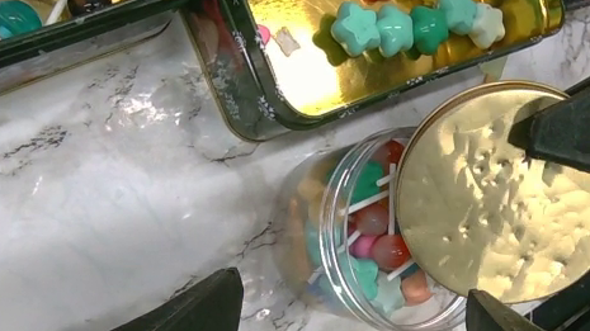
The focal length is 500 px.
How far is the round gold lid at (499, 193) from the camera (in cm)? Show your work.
True size ≈ 8.0 cm
Edges: (441, 105), (562, 288)
Apparent size = √((562 − 441)² + (288 − 105)²) = 219 px
Distance = focal length × true size ÷ apparent size = 500 × 8.0 ÷ 219 = 18.3 cm
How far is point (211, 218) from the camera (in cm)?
20.8
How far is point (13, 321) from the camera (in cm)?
17.1
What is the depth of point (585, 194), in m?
0.175
